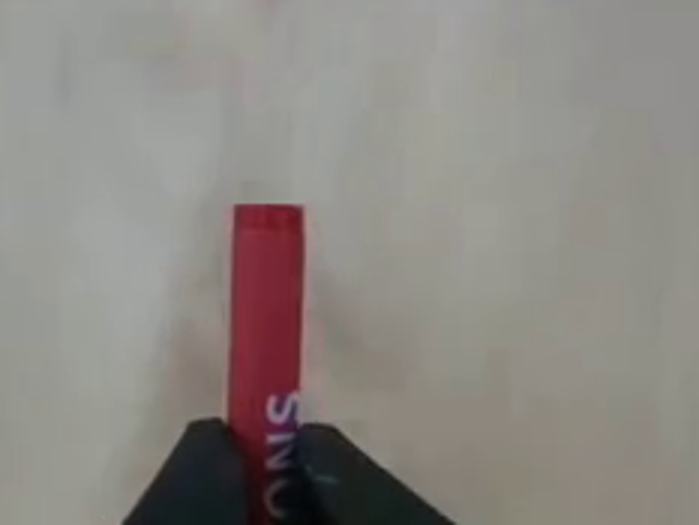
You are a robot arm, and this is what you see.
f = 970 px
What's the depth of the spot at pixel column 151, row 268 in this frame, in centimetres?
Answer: 18.7 centimetres or so.
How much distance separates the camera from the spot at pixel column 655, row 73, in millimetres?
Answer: It's roughly 191 millimetres from the lens.
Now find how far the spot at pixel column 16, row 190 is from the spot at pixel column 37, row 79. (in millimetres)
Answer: About 23 millimetres.
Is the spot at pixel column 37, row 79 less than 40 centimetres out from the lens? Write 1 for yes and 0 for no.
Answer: 1
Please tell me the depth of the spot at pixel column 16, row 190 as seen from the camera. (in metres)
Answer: Close to 0.189 metres.
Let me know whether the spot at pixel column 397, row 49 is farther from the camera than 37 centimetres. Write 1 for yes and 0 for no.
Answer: 0
